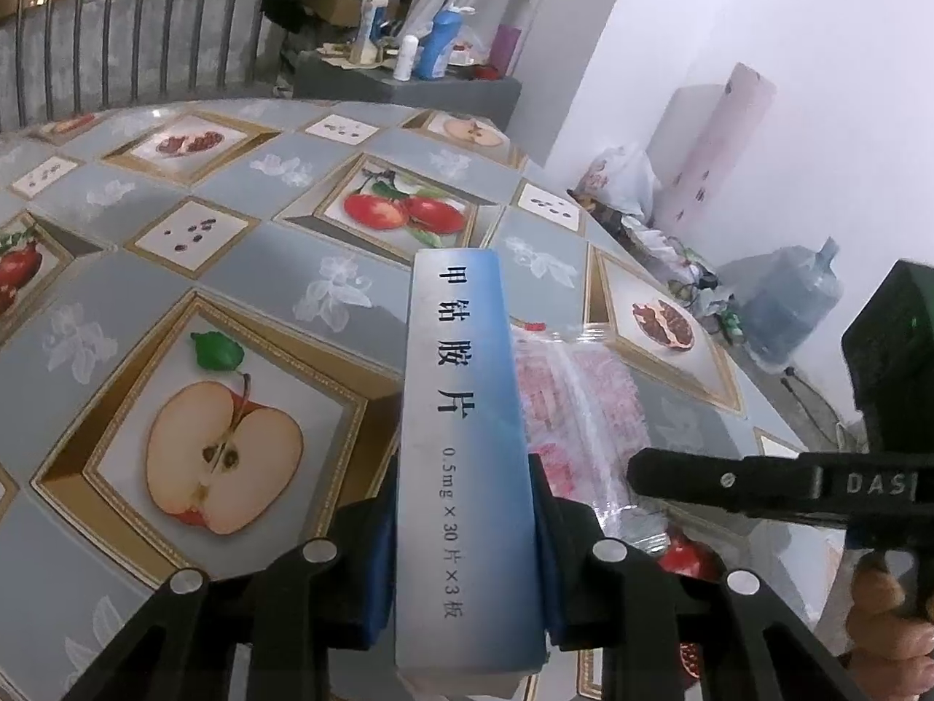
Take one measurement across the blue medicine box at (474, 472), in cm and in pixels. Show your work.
Real size ≈ 2.9 cm
Endpoints: (398, 474), (528, 472)
Apparent size = √((528 − 398)² + (474 − 472)²) = 130 px
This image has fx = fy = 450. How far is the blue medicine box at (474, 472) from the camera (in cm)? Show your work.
Distance from the camera = focal length × real size ÷ apparent size = 450 × 2.9 ÷ 130 = 10.0 cm
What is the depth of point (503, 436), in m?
0.10
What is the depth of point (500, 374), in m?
0.12
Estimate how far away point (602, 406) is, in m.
0.19
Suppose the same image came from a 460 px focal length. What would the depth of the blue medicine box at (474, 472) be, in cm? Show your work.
Distance from the camera = focal length × real size ÷ apparent size = 460 × 2.9 ÷ 130 = 10.3 cm
